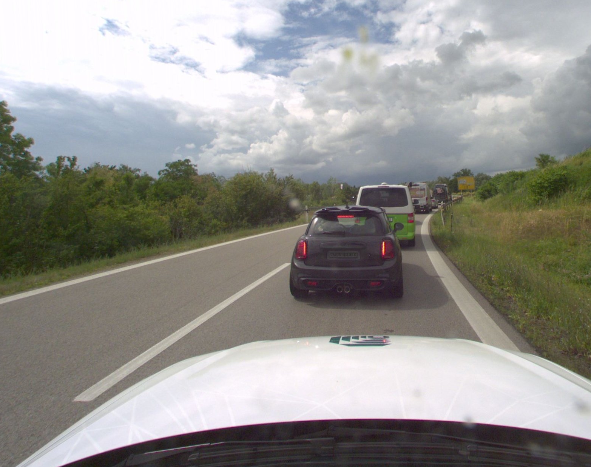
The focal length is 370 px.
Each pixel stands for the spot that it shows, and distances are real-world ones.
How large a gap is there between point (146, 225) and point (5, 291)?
11802 millimetres

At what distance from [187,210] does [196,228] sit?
137 centimetres

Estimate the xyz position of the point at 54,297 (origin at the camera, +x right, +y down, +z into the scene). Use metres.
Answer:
(-3.80, 0.97, 6.84)

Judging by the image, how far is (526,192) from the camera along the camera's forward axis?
26.7m

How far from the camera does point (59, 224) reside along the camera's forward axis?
16.7m

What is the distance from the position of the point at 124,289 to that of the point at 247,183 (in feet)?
77.1

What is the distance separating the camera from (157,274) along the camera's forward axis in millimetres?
8429

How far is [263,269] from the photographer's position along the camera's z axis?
8285mm

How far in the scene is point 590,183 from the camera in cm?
1839

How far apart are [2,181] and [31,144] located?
10095 millimetres

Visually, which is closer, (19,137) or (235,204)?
(19,137)

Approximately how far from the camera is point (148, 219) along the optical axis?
1818 centimetres

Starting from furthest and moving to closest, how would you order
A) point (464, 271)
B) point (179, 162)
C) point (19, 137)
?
1. point (179, 162)
2. point (19, 137)
3. point (464, 271)

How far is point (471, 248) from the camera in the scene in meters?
9.64

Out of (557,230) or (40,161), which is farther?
(40,161)

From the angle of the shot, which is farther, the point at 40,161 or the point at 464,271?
the point at 40,161

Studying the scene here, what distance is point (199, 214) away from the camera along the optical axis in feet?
83.8

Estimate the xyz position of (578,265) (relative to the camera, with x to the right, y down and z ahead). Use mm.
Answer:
(6404, 746, 7439)

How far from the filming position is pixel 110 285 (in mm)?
7453

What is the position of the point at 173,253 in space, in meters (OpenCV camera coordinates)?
(-3.47, 0.52, 11.79)

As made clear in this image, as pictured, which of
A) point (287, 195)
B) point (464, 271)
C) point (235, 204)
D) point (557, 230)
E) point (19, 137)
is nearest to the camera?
point (464, 271)

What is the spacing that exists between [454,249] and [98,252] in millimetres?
14275

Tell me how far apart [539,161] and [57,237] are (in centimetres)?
7807
